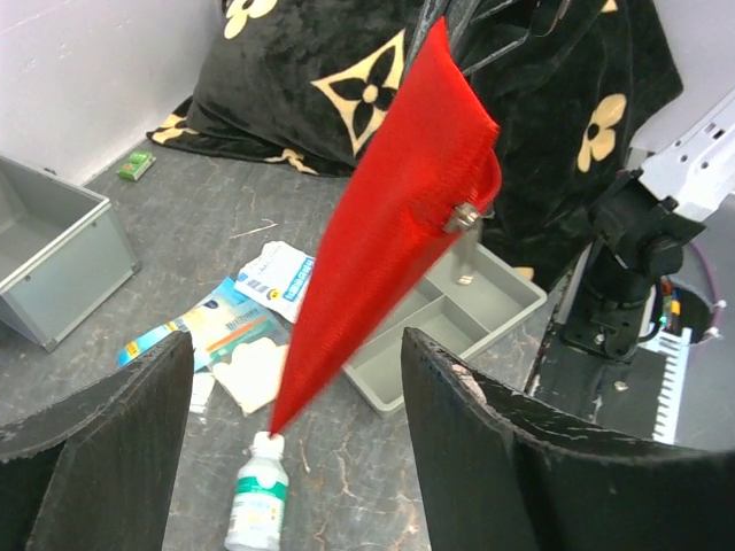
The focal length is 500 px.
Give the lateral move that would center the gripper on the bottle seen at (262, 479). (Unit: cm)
My estimate is 3.2 centimeters to the left.
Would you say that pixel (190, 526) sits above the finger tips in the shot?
No.
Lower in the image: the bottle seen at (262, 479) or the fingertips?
In the image, the bottle seen at (262, 479) appears lower than the fingertips.
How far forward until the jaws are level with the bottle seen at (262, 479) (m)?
About 0.056 meters.
